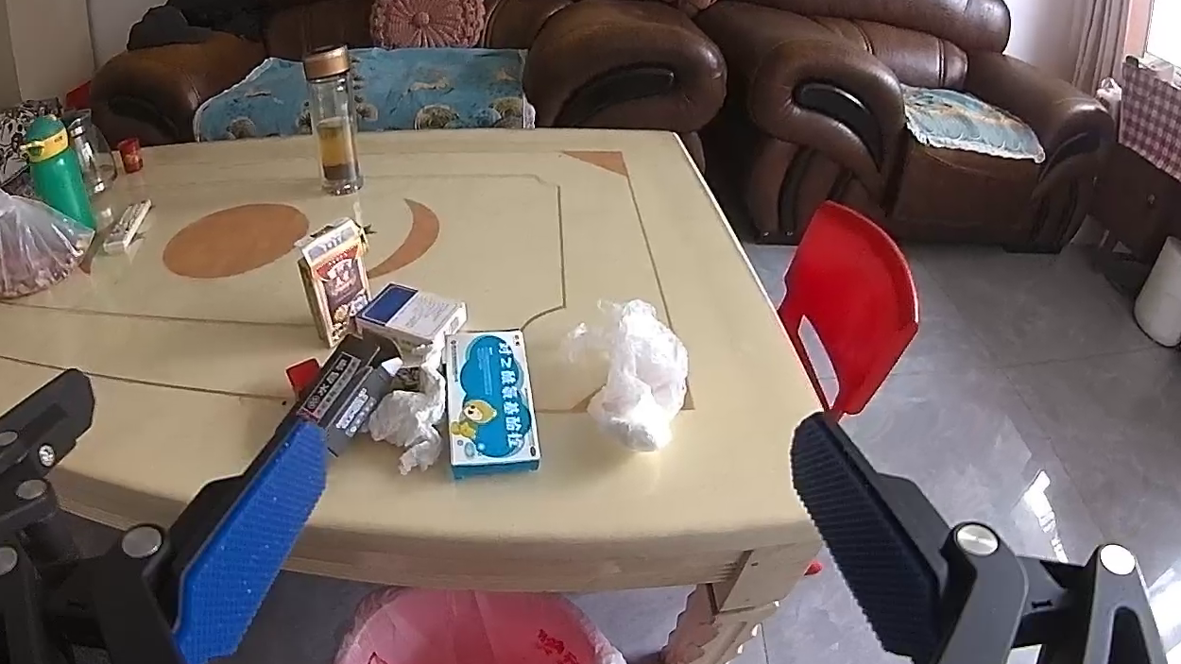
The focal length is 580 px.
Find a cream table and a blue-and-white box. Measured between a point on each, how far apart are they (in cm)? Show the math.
Cream table: pixel (185, 346), depth: about 48.9 cm
Blue-and-white box: pixel (492, 402), depth: about 40.8 cm
Difference in the image plane: about 32.3 cm
Depth difference = 48.9 - 40.8 = 8.1 cm
Distance = sqrt(difference in the image plane^2 + depth difference^2) = sqrt(32.3^2 + 8.1^2) = 33.3 cm
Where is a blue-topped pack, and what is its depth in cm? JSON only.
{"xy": [411, 315], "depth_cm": 51.4}
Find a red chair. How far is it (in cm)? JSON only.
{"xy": [852, 304], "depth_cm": 66.4}
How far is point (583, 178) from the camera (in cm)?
83.8
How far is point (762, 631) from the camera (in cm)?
66.3
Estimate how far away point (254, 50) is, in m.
1.70
